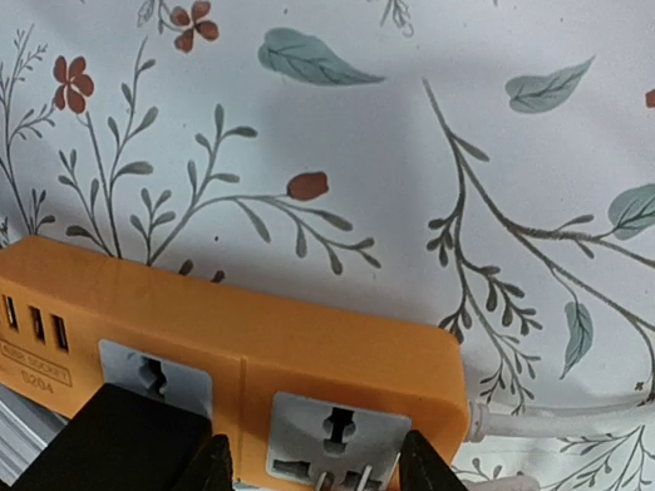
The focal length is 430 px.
Input: Could you estimate how far the orange power strip is from the fingertips of the gripper? Tell me briefly.
Output: Looks like 82 mm.
